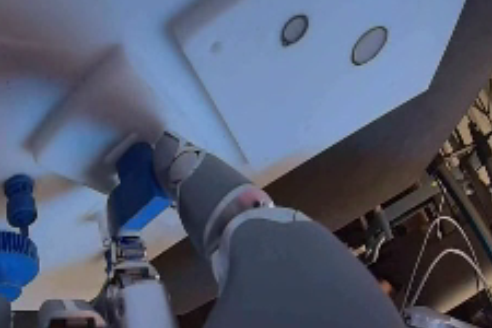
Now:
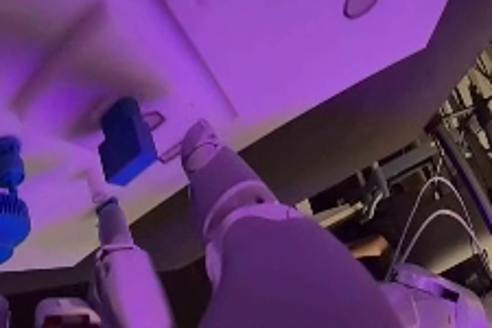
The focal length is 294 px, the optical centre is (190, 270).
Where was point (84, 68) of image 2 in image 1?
[100, 111]
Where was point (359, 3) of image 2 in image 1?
[365, 49]
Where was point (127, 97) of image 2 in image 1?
[142, 141]
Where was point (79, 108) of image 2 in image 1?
[94, 150]
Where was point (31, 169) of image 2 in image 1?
[43, 210]
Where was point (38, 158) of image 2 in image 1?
[50, 199]
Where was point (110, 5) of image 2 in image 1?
[127, 48]
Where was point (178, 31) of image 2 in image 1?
[192, 78]
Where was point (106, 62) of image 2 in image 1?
[121, 106]
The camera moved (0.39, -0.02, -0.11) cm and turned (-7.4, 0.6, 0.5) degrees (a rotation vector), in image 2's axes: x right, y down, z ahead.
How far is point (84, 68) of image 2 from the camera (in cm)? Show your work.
Match in image 1: (100, 111)
Lens distortion: too large to triangulate
Depth ≈ 9.4 cm
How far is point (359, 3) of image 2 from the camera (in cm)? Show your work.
Match in image 1: (365, 49)
Lens distortion: too large to triangulate
Depth ≈ 10.4 cm
